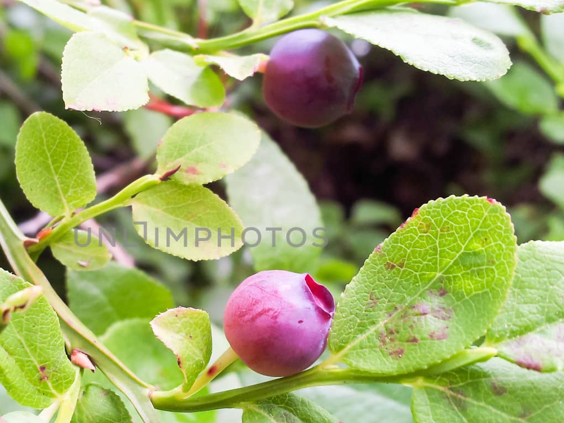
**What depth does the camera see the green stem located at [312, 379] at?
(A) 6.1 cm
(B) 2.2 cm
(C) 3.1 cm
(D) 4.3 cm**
A

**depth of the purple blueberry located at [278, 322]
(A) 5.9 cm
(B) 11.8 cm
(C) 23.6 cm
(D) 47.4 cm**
A

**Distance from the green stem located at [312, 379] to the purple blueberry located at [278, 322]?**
0.6 cm

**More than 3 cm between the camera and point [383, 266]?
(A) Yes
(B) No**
A

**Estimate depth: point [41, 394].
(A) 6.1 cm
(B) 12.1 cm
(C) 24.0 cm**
A

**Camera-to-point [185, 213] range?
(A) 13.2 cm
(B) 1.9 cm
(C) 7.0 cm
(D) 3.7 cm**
C

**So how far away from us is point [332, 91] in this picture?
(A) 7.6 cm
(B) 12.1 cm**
A

